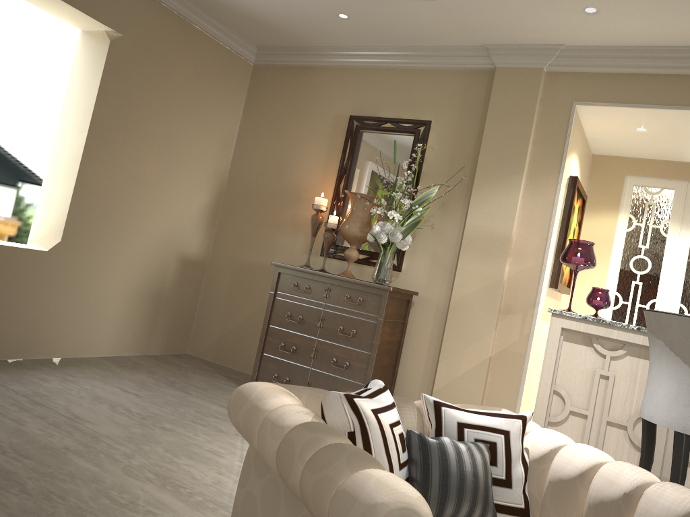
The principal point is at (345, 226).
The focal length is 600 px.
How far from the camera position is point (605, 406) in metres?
2.77

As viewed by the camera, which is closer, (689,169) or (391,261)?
(391,261)

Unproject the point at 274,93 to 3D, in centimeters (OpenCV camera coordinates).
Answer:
(-53, -100, 449)

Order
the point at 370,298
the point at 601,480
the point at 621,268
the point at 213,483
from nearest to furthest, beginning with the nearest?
the point at 601,480 < the point at 213,483 < the point at 370,298 < the point at 621,268

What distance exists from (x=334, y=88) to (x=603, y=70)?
69.6 inches

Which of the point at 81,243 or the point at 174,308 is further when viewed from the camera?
the point at 174,308

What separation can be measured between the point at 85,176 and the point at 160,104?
2.35 ft

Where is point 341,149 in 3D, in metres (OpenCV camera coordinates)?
(-0.02, -0.54, 4.14)

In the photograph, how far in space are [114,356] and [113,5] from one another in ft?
7.11

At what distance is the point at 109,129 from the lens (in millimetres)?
3571

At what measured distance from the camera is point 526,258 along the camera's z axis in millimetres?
3450

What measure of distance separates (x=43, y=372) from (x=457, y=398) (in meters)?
2.26

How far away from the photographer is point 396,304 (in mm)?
3472

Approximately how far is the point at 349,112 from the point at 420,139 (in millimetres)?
602

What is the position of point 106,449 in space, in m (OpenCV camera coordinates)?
(-0.90, 0.84, 2.25)

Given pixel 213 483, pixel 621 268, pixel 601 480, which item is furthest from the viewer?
pixel 621 268

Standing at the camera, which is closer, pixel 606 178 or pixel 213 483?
pixel 213 483

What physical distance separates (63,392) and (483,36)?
3.00 m

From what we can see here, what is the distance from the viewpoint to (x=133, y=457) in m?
2.22

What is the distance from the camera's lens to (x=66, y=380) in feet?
10.1

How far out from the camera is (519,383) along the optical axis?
132 inches

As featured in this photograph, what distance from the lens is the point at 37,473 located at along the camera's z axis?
1919mm

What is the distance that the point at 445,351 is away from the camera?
11.5ft
